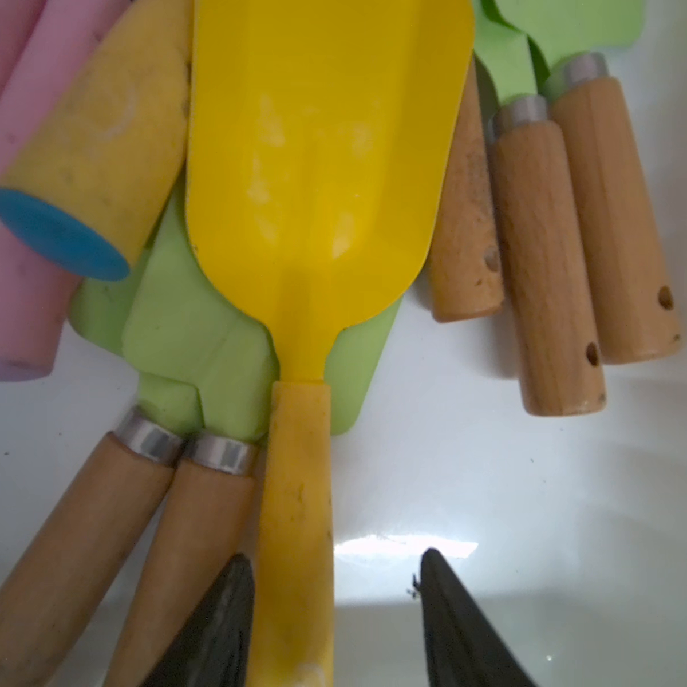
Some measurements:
Prompt: Q: how far are the fingertips from the yellow shovel seen at x=319, y=178? No need to be exact.
Response: 90 mm

